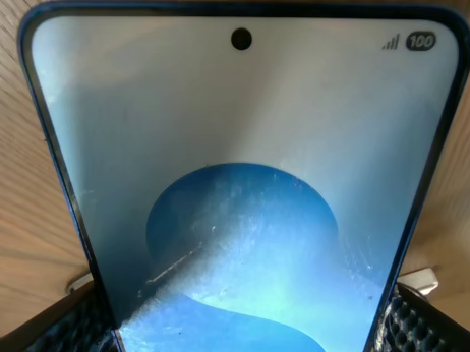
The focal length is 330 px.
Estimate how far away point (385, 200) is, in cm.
7.0
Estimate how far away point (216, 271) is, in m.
0.080
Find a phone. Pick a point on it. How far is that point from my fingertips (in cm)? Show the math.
Where the fingertips would meet: pixel (242, 300), depth ≈ 9.5 cm
Phone: pixel (246, 118), depth ≈ 6.2 cm
Ahead = object depth - fingertip depth = 6.2 - 9.5 = -3.3 cm
Right of the fingertips ≈ 0.1 cm
Down from the fingertips ≈ -4.6 cm
Straight-line distance = √(ahead² + right² + down²) = √((-3.3)² + 0.1² + (-4.6)²) = 5.7 cm
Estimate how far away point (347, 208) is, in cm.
7.1
